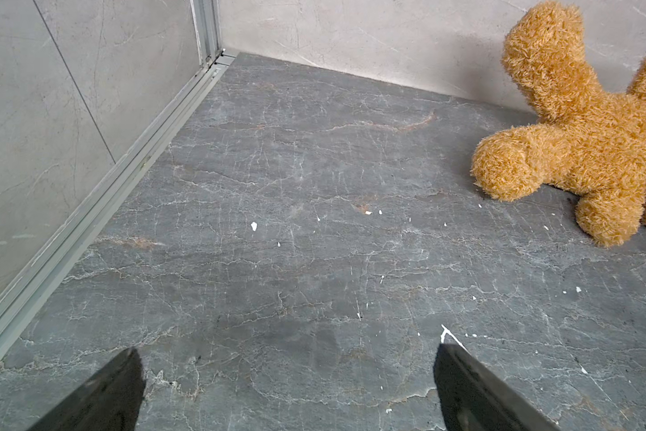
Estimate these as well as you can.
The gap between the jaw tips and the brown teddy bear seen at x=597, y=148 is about four hundred seventeen millimetres.
